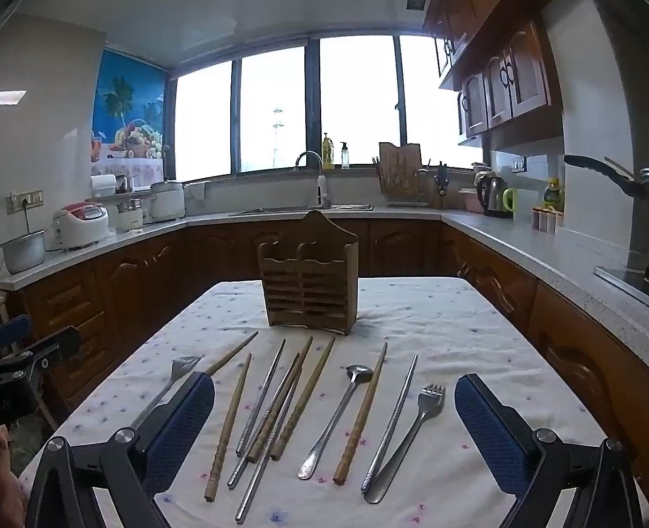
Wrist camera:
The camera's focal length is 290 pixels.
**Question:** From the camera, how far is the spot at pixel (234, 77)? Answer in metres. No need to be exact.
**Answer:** ~2.0 m.

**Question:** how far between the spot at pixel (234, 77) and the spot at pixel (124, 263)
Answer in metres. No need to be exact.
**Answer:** ~1.8 m.

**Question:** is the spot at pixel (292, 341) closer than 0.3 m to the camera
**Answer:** Nope.

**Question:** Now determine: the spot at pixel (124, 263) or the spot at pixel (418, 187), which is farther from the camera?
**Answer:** The spot at pixel (418, 187).

